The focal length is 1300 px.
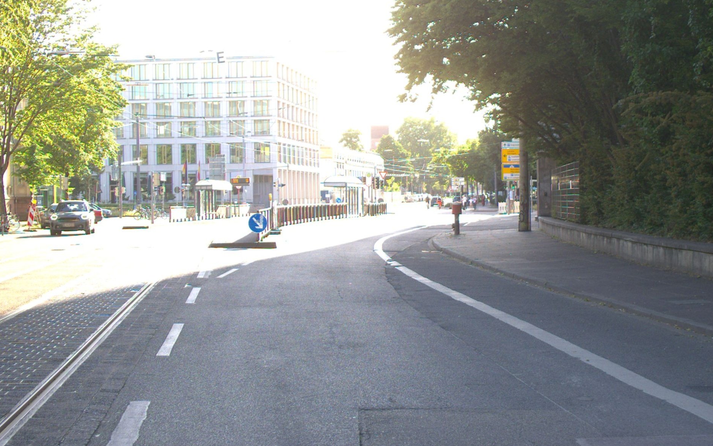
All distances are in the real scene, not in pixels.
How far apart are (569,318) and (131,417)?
337 inches

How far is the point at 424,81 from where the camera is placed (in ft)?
141

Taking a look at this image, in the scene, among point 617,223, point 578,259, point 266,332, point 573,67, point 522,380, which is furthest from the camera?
point 573,67

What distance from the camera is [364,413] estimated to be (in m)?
9.44

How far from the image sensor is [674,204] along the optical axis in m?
29.2

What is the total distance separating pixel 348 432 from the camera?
343 inches

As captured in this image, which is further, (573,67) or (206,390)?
(573,67)

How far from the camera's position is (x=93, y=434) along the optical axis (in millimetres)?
8641

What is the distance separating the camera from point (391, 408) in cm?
963

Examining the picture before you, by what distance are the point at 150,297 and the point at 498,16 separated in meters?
17.3

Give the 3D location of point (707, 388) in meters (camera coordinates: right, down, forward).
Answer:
(2.94, 1.37, 10.90)

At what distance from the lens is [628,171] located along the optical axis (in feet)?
108

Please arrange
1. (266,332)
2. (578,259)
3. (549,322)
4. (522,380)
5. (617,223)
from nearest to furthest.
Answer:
(522,380), (266,332), (549,322), (578,259), (617,223)

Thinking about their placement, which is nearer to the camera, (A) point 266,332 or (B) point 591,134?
(A) point 266,332

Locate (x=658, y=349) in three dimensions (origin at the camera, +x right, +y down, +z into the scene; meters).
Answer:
(3.09, 1.29, 13.32)

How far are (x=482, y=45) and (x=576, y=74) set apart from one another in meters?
3.05

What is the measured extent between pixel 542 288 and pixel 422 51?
46.7ft

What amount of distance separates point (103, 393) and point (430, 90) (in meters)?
34.3

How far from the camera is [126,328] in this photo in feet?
49.9

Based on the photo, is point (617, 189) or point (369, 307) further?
point (617, 189)

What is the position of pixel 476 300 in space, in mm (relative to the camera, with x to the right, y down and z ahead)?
(1821, 1154, 19659)

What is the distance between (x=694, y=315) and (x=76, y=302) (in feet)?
29.1

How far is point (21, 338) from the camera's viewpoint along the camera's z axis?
1438cm
